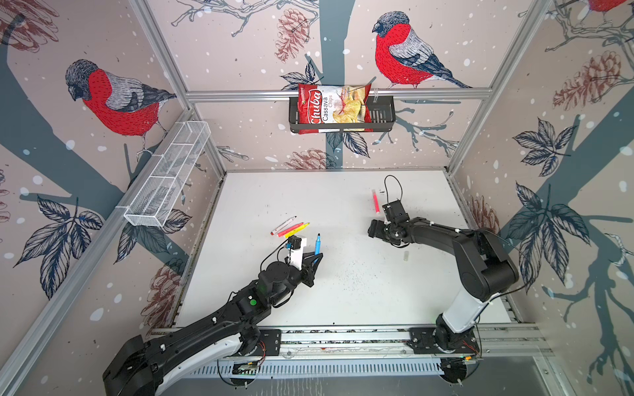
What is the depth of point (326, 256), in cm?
94.4
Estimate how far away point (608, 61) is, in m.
0.552
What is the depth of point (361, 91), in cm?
87.2
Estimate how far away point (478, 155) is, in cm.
105.7
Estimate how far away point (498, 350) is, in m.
0.739
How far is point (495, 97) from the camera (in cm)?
94.4
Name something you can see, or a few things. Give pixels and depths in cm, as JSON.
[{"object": "blue highlighter pen", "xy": [318, 249], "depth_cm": 74.7}, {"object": "yellow highlighter pen", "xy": [297, 230], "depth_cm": 100.0}, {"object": "pink-red highlighter pen", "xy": [375, 198], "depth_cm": 112.6}, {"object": "aluminium mounting rail", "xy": [495, 342], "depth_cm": 75.9}, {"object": "black wire basket", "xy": [383, 109], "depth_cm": 96.3}, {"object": "pink highlighter pen", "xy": [280, 235], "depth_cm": 99.6}]
